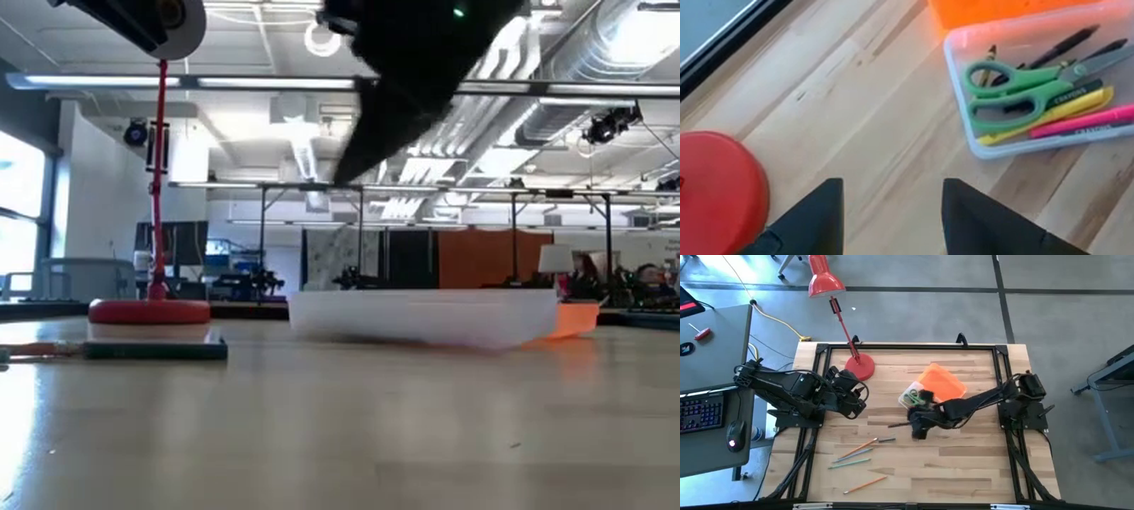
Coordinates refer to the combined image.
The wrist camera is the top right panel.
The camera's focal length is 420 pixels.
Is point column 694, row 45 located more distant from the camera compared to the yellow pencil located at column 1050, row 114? Yep
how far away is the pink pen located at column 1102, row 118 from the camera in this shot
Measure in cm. 39.4
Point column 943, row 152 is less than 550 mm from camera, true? Yep
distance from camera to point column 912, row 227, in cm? 37.0
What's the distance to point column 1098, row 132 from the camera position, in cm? 39.3
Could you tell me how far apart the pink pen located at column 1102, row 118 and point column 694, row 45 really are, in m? 1.637
